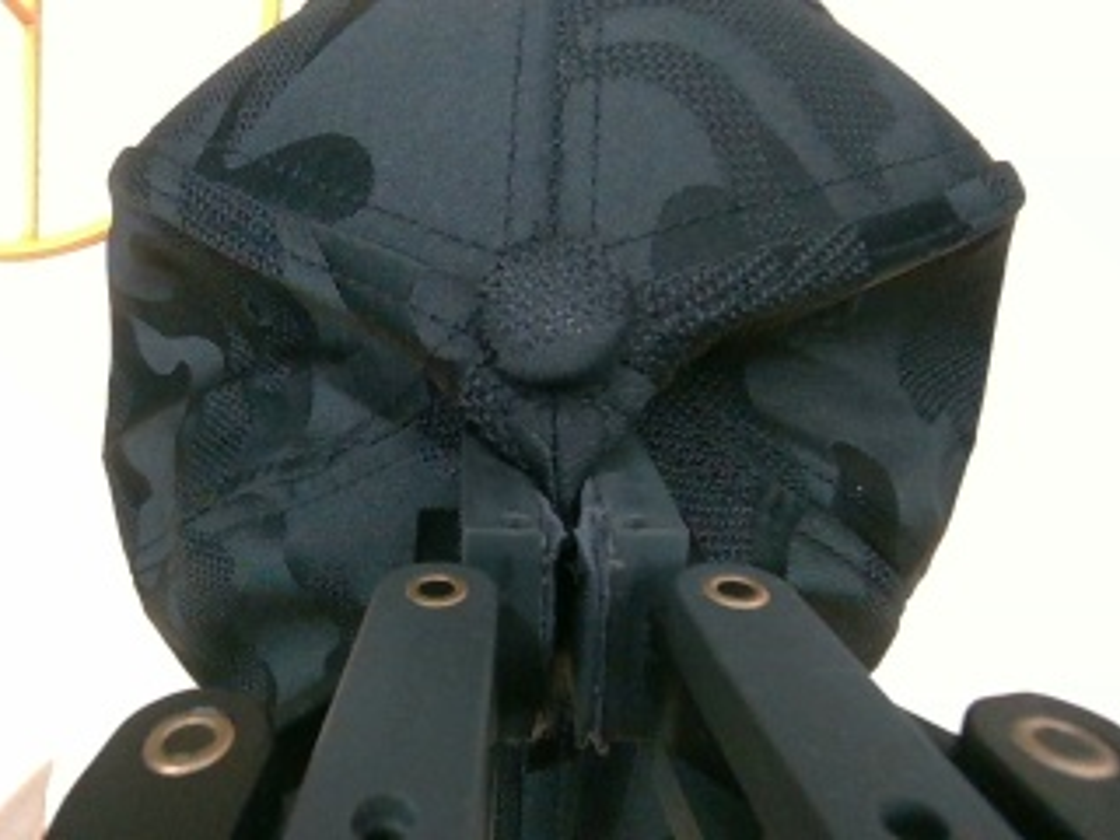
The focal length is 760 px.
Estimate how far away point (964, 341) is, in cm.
11.1
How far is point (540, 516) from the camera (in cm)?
8.2
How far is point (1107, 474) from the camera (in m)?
0.204
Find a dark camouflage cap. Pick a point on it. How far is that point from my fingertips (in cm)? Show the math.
Where the fingertips would meet: at (538, 464), depth ≈ 11.2 cm
Dark camouflage cap: at (554, 229), depth ≈ 9.0 cm
Ahead = object depth - fingertip depth = 9.0 - 11.2 = -2.2 cm
Right of the fingertips ≈ 0.0 cm
Down from the fingertips ≈ -2.9 cm
Total distance = √(ahead² + right² + down²) = √((-2.2)² + 0.0² + (-2.9)²) = 3.6 cm
